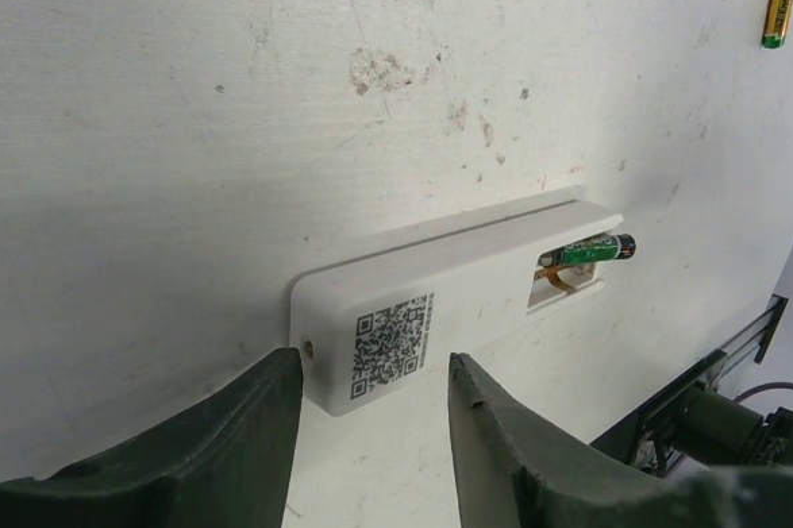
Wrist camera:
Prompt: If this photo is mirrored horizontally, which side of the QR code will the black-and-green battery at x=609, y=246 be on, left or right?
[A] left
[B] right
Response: [A]

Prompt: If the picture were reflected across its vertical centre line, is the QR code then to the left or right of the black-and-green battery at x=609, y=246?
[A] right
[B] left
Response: [A]

